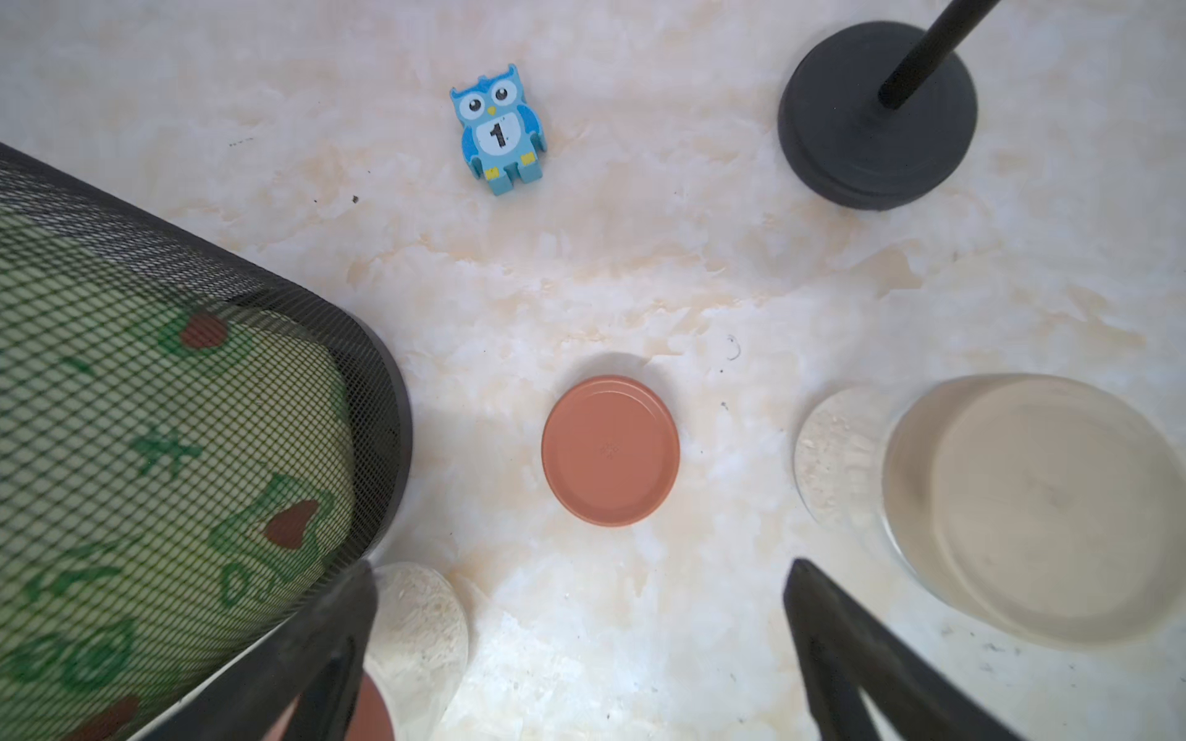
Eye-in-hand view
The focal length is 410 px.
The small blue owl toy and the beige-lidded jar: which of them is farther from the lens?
small blue owl toy
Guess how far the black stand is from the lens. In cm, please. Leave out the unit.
25
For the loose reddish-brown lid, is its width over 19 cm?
No.
